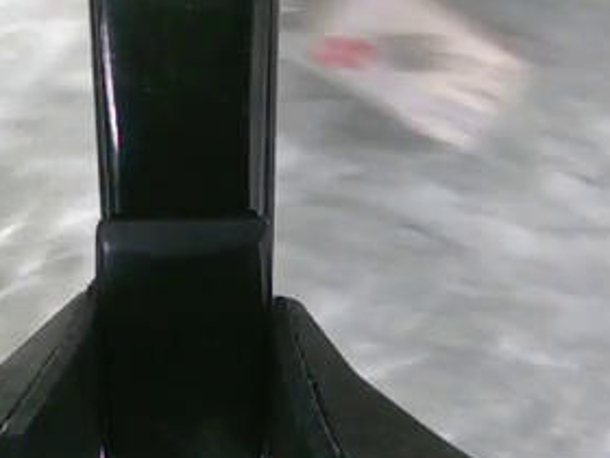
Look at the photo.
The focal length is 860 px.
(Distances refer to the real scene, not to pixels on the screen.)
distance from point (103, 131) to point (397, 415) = 5.8 cm.
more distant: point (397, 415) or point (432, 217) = Point (432, 217).
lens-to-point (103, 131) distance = 12.0 cm.
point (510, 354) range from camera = 32.1 cm.
